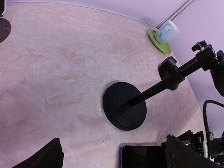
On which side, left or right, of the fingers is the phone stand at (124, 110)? right
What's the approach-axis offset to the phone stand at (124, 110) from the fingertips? 0.138 meters
